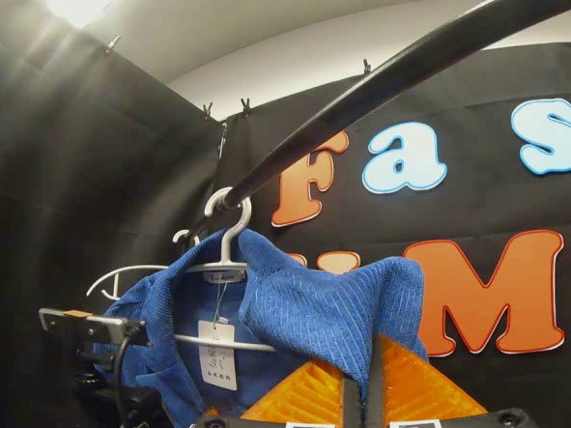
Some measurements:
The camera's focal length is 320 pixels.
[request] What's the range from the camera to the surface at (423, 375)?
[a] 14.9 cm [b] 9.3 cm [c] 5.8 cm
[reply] b
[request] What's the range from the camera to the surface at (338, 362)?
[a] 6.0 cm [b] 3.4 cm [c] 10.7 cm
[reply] c
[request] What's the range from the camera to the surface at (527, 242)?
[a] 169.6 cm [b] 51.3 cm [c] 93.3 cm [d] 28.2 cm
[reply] b
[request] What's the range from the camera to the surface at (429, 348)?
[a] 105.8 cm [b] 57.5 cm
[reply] b
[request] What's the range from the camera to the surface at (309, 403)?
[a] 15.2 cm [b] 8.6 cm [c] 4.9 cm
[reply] b
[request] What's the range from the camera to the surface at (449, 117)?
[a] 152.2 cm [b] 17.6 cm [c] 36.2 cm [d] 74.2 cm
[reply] d
